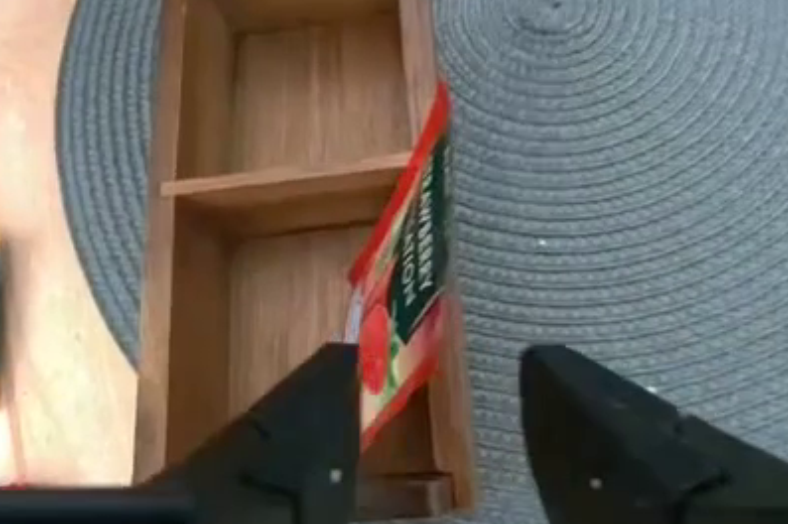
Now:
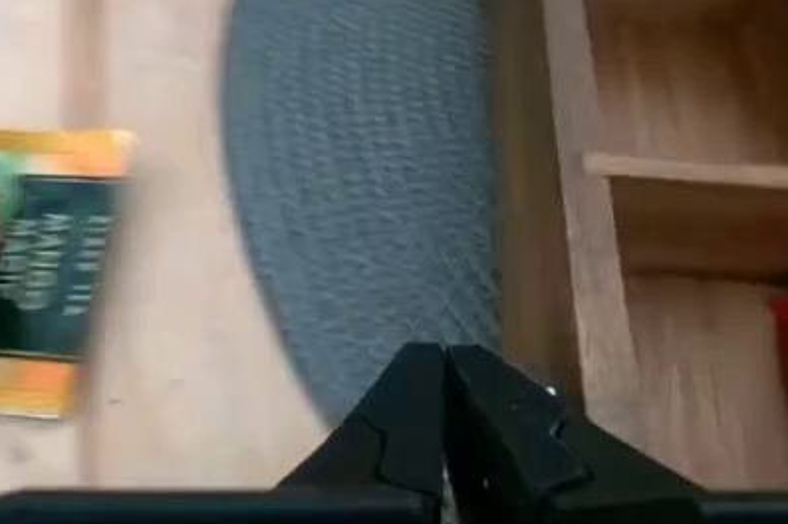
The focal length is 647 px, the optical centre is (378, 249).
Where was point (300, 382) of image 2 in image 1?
[128, 357]
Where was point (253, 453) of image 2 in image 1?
[107, 408]
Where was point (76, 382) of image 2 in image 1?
out of view
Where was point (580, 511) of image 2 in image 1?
on the gripper
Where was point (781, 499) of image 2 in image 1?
on the gripper
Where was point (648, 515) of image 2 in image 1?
on the gripper
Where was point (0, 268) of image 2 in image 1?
out of view
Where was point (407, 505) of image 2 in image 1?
on the gripper
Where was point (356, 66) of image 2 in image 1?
[147, 119]
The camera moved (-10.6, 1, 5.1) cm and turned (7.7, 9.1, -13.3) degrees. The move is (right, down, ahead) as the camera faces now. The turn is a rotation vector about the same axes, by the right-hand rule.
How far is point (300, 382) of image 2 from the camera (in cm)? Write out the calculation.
In image 1: (128, 357)
Lens distortion: small
With the camera's turn undone = (128, 357) rotated by (-7.7, -9.1, 13.3) degrees = (-39, 380)
Disparity in x = -39 - 300 = -339 px
Pixels from centre = -39 - 378 = -417 px
Depth = (focal length * move right - pixels from centre * move ahead) / disparity = (647 * (-10.6) - (-417) * 5.1) / (-339) = (-6858.2 - (-2126.7)) / (-339) = -4731.5 / (-339) = 14.0 cm
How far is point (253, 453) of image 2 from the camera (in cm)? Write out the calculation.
In image 1: (107, 408)
Lens distortion: small
With the camera's turn undone = (107, 408) rotated by (-7.7, -9.1, 13.3) degrees = (-82, 433)
Disparity in x = -82 - 253 = -335 px
Pixels from centre = -82 - 378 = -460 px
Depth = (focal length * move right - pixels from centre * move ahead) / disparity = (647 * (-10.6) - (-460) * 5.1) / (-335) = (-6858.2 - (-2346)) / (-335) = -4512.2 / (-335) = 13.5 cm
